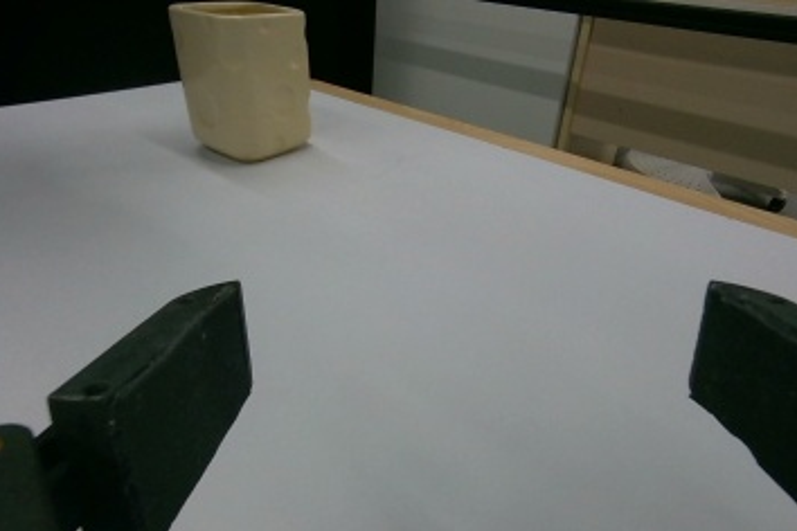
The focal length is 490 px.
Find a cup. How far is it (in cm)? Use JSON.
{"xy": [239, 39], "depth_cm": 34.6}
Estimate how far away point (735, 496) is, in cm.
17.5
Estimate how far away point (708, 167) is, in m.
1.330
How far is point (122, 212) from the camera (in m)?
0.320
